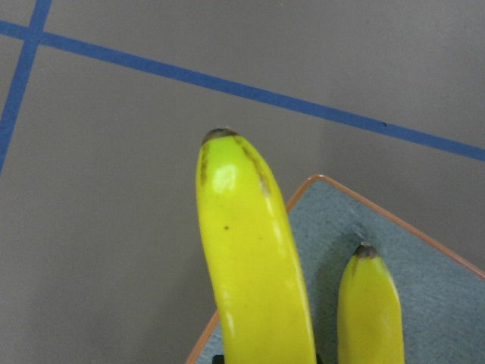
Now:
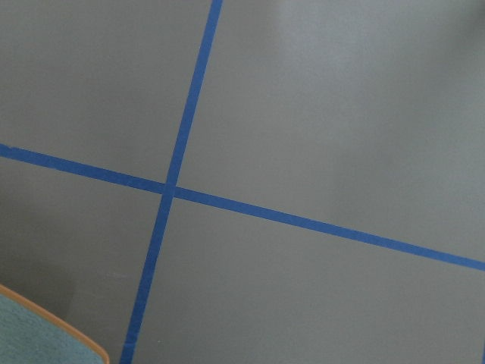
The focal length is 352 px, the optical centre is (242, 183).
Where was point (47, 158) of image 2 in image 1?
[422, 134]
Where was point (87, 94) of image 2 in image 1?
[452, 66]
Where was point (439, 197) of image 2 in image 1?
out of view
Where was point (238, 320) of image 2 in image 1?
out of view
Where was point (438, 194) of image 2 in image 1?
out of view
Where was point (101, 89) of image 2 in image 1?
[464, 60]
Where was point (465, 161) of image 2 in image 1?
out of view
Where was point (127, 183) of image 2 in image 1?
out of view
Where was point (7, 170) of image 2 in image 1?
[388, 147]
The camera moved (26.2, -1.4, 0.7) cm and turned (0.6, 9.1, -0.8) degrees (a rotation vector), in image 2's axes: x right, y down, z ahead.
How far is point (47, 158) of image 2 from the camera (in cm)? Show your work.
In image 1: (422, 134)
Lens distortion: small
Corrected for the turn = (422, 134) rotated by (-0.6, -9.1, 0.8) degrees = (357, 143)
Parallax in x = 357 - 47 = 310 px
Pixels from centre = 357 - 242 = 115 px
Depth = (focal length * move right - pixels from centre * move ahead) / parallax = (352 * 26.2 - 115 * 0.7) / 310 = (9222.4 - 80.5) / 310 = 9141.9 / 310 = 29.5 cm
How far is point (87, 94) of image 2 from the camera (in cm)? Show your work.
In image 1: (452, 66)
Lens distortion: small
Corrected for the turn = (452, 66) rotated by (-0.6, -9.1, 0.8) degrees = (383, 81)
Parallax in x = 383 - 87 = 296 px
Pixels from centre = 383 - 242 = 141 px
Depth = (focal length * move right - pixels from centre * move ahead) / parallax = (352 * 26.2 - 141 * 0.7) / 296 = (9222.4 - 98.7) / 296 = 9123.7 / 296 = 30.8 cm
